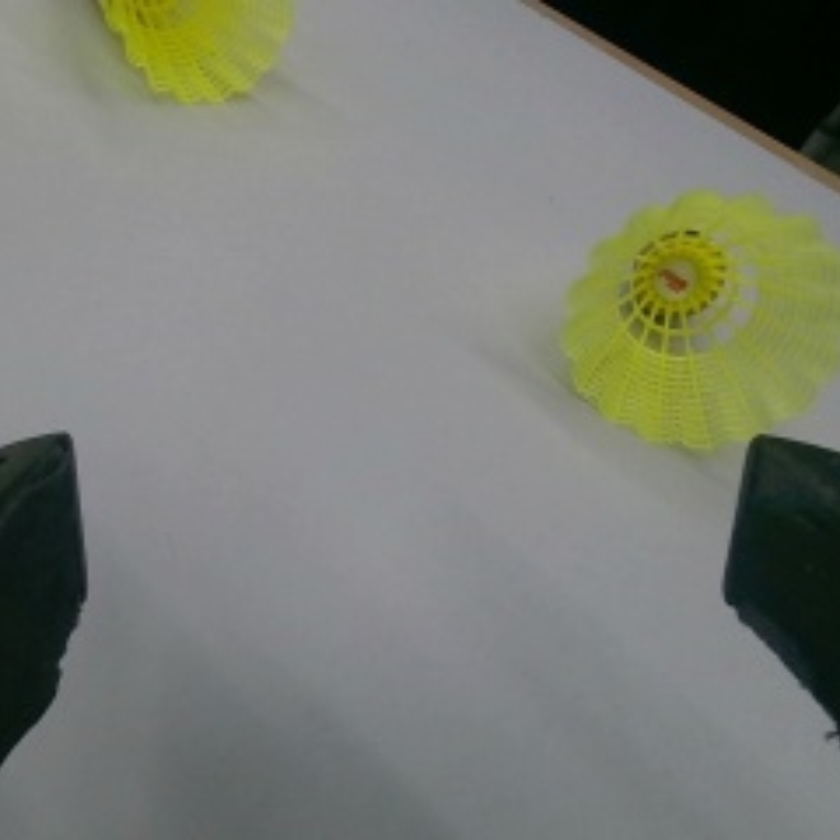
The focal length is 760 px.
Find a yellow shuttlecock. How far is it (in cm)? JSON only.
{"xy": [708, 306], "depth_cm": 22.8}
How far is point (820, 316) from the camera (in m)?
0.183
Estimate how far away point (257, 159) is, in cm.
24.5
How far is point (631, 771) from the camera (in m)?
0.139
